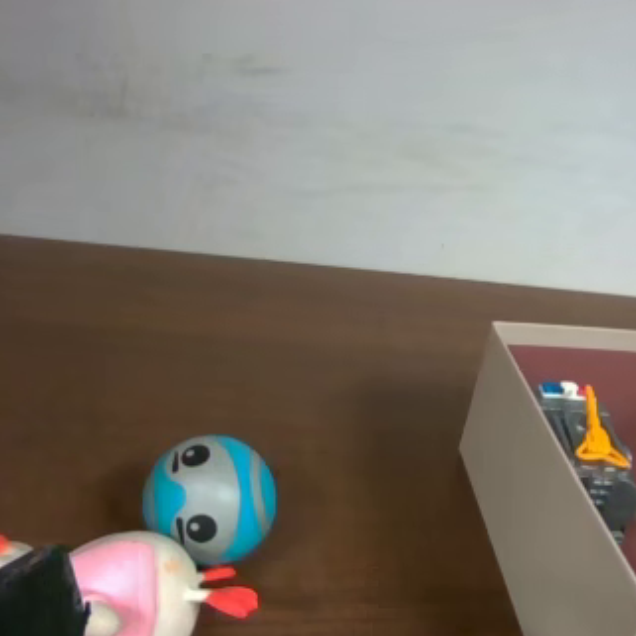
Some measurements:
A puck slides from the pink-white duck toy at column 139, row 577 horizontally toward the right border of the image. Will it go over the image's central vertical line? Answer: yes
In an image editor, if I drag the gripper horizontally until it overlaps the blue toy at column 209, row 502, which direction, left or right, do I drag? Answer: left
